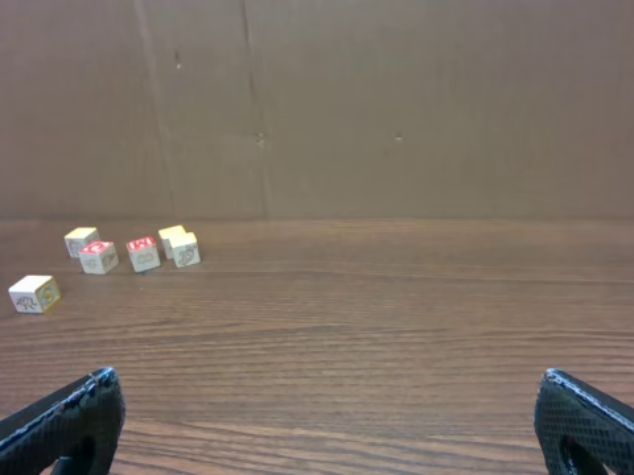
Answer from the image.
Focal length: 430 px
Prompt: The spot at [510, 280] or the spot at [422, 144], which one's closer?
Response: spot at [510, 280]

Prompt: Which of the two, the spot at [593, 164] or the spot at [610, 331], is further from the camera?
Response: spot at [593, 164]

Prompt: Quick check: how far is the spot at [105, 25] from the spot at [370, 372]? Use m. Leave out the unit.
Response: 0.550

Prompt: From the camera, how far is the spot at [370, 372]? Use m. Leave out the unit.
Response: 0.350

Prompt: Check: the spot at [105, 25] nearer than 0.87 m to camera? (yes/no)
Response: yes

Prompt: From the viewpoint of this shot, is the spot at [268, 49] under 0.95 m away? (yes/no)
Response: yes

